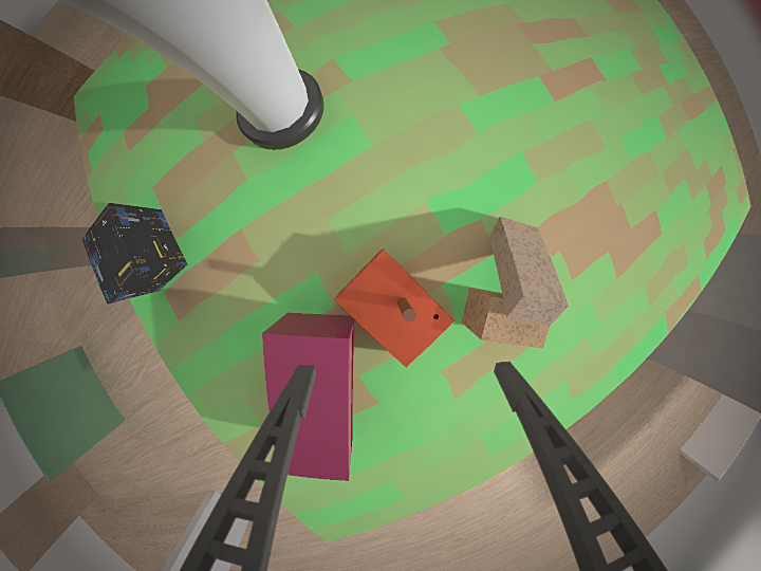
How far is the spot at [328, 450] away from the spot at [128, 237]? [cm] 26.2
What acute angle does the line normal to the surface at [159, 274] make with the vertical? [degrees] 90
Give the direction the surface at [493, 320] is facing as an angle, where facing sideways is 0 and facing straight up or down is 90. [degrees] 89
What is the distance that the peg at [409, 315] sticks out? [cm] 4.6
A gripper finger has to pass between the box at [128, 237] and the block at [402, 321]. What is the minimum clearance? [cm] 17.2
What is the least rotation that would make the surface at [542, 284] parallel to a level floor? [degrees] 48
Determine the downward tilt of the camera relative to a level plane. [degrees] 82
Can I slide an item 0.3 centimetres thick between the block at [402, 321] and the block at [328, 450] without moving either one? yes
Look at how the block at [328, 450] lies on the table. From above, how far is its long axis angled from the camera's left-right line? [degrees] 88
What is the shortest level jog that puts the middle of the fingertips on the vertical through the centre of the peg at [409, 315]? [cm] 1.6
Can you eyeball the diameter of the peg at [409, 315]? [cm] 0.9
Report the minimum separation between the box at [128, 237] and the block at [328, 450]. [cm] 12.7
